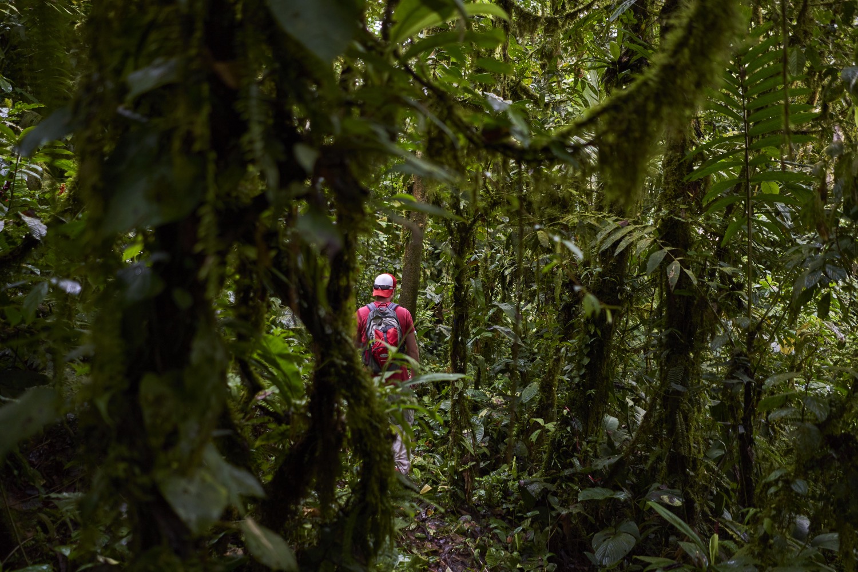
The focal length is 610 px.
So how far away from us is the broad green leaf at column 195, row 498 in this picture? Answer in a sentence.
The scene depth at the broad green leaf at column 195, row 498 is 1.60 m.
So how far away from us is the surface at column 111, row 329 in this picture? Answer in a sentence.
The scene depth at the surface at column 111, row 329 is 1.67 m.
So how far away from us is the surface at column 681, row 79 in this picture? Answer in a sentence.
The scene depth at the surface at column 681, row 79 is 1.95 m.
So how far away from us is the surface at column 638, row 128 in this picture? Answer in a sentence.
The scene depth at the surface at column 638, row 128 is 1.96 m.
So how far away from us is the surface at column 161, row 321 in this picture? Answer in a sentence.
The scene depth at the surface at column 161, row 321 is 1.73 m.
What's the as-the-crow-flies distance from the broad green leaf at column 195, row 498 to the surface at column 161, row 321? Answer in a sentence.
The segment joining the broad green leaf at column 195, row 498 and the surface at column 161, row 321 has a length of 0.50 m.
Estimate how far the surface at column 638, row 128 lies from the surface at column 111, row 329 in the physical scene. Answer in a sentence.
As the crow flies, the surface at column 111, row 329 to the surface at column 638, row 128 is 1.70 m.
